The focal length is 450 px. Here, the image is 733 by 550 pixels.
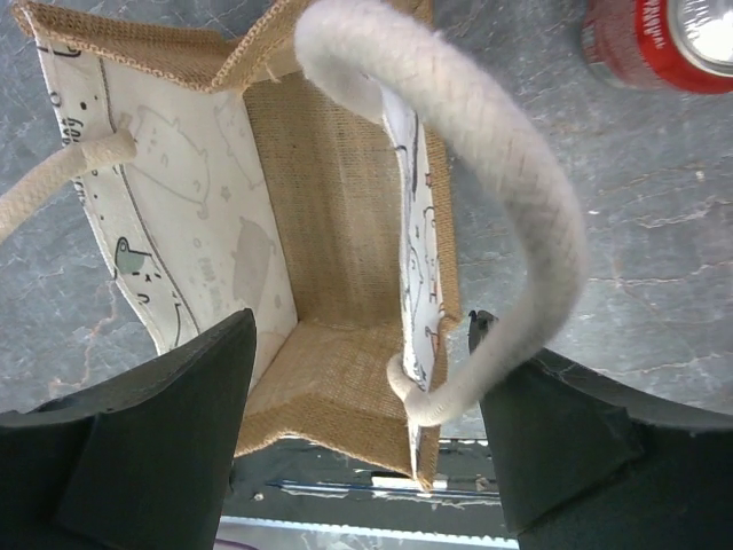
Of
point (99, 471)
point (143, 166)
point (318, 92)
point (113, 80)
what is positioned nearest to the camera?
point (99, 471)

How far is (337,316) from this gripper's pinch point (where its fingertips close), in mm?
206

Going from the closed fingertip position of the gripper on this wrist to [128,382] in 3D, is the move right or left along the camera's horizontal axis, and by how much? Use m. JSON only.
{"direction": "left", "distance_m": 0.046}

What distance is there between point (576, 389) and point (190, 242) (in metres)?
0.205

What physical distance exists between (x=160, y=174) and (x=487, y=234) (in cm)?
20.4

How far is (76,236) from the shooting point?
39.1cm

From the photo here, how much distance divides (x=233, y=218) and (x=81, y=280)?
22.4 centimetres

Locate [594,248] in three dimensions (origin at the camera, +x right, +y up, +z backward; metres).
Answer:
(0.150, 0.019, -0.292)

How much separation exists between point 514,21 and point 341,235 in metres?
0.171

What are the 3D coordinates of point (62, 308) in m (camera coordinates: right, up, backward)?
(-0.296, -0.031, -0.431)

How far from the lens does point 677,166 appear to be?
0.263 m

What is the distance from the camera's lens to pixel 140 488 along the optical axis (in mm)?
74

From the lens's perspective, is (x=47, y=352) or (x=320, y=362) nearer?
(x=320, y=362)

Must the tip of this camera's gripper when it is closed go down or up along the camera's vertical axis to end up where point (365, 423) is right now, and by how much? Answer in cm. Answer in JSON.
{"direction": "down", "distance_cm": 5.6}

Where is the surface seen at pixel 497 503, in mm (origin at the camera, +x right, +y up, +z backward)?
(116, -200, -392)

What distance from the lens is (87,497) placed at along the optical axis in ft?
0.203

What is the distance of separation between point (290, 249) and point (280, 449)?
213mm

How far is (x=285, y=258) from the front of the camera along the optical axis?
13.70 inches

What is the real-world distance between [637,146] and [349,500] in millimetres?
388

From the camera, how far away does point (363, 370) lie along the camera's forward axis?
26.1 centimetres

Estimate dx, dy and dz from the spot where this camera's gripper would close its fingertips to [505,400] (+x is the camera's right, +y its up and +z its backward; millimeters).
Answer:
(37, -15, 36)

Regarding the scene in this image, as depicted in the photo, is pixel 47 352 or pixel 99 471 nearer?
pixel 99 471

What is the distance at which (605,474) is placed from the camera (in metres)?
0.067

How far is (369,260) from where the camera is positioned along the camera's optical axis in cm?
32.8

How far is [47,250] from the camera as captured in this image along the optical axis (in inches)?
15.96

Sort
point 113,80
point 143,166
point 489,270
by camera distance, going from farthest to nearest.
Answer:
point 489,270 → point 143,166 → point 113,80

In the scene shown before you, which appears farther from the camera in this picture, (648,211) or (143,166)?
(648,211)
